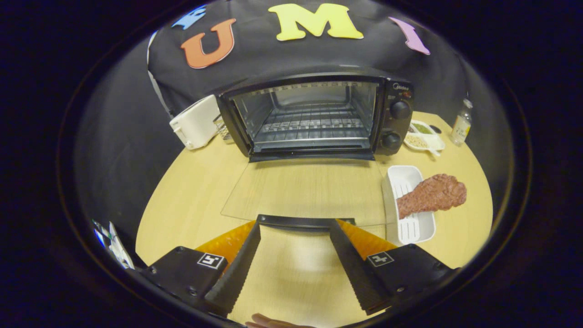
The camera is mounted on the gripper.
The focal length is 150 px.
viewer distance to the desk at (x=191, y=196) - 29.9 cm
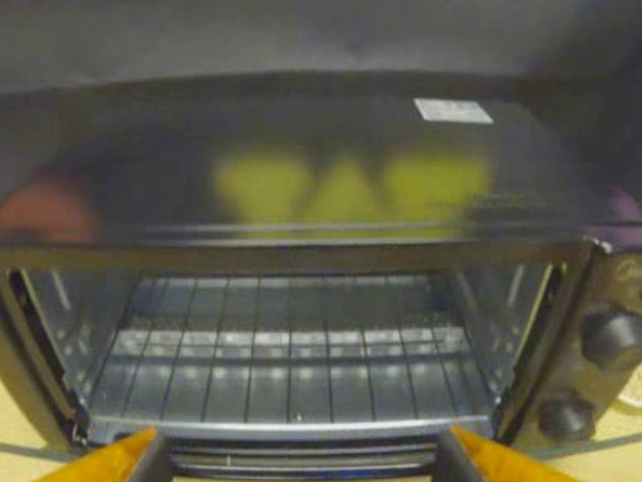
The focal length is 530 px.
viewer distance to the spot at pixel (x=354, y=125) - 32.9 cm
